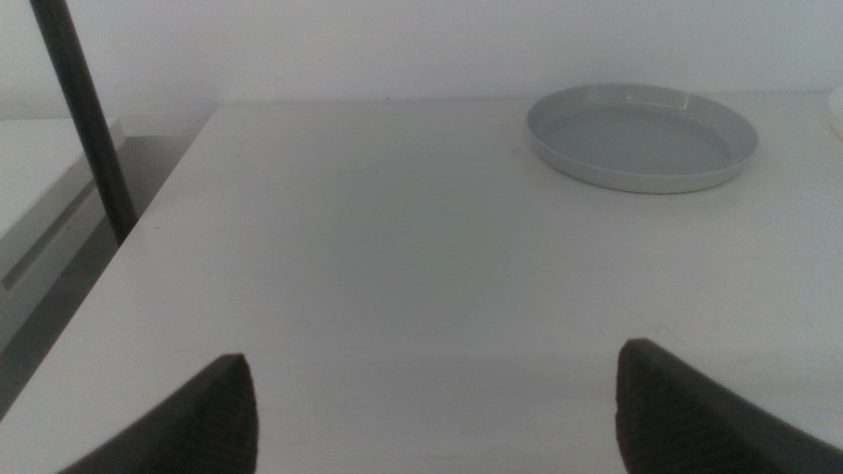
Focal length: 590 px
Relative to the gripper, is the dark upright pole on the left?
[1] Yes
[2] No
[1] Yes
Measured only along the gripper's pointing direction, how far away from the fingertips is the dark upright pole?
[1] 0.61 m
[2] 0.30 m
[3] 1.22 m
[2] 0.30 m
